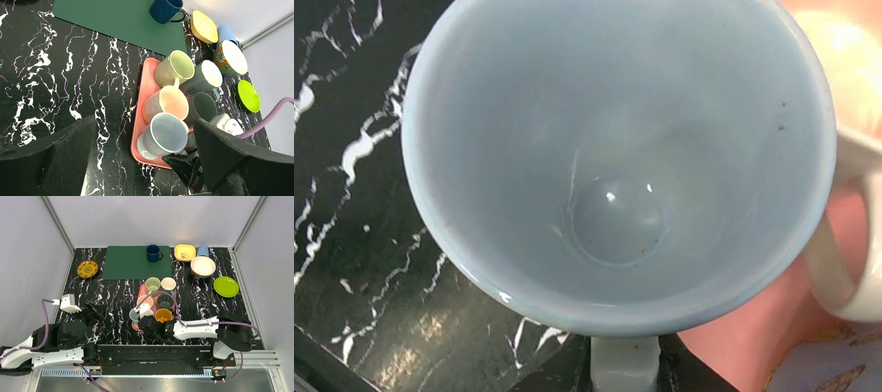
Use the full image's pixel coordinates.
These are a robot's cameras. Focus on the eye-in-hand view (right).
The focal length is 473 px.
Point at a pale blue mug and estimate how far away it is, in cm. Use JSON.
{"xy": [619, 150], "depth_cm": 14.0}
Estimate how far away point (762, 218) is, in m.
0.103
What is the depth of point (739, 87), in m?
0.110
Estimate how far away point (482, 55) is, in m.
0.101
